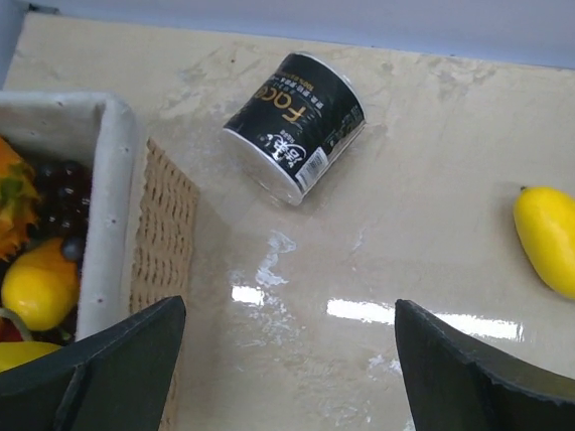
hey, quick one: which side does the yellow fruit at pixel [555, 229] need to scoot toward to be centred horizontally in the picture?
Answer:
Left
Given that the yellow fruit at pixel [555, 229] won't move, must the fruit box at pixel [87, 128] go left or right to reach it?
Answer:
Right
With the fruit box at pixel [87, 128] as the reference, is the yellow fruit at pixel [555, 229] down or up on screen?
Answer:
Down
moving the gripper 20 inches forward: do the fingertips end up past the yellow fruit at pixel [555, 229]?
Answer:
Yep
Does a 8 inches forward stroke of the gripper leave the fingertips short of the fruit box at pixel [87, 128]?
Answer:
Nope
